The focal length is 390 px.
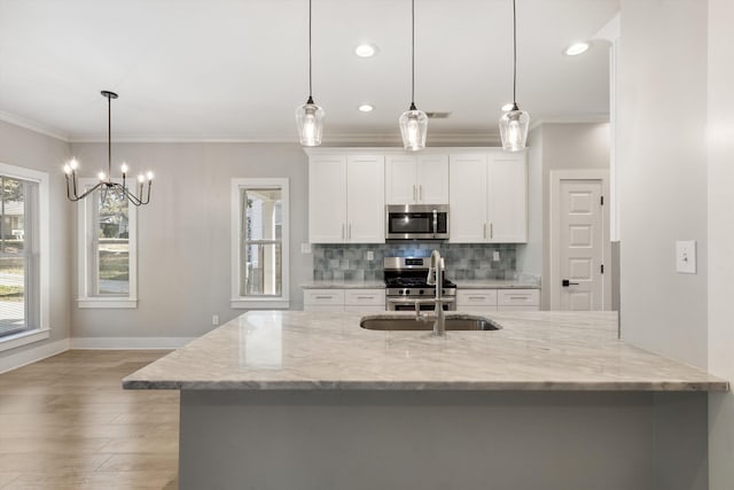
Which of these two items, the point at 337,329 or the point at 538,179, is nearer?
the point at 337,329

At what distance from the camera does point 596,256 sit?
162 inches

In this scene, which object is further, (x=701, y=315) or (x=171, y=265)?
(x=171, y=265)

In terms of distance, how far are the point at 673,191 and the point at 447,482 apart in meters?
1.31

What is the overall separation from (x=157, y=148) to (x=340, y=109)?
8.19 feet

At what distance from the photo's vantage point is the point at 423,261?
4727 millimetres

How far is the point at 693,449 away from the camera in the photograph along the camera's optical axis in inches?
50.9

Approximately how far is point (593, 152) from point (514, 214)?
1002 mm

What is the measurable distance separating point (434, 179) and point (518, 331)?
2.83m

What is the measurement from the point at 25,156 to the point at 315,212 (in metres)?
3.16

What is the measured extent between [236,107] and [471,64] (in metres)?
2.27

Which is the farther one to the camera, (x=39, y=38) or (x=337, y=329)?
(x=39, y=38)

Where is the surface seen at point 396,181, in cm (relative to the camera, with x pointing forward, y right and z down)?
(448, 33, -72)

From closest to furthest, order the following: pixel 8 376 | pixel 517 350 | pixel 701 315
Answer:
1. pixel 701 315
2. pixel 517 350
3. pixel 8 376

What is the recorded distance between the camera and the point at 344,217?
14.7 ft

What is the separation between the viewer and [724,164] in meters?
1.18

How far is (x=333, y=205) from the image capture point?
14.7 ft

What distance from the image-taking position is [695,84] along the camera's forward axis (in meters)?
1.29

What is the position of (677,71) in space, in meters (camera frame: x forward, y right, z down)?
(1.36, 1.07, -0.60)

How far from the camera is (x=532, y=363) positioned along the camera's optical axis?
136 cm

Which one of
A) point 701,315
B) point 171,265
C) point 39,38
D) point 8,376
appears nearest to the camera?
point 701,315

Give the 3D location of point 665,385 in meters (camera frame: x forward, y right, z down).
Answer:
(1.17, 0.89, 0.42)

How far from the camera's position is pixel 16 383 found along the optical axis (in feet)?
12.0
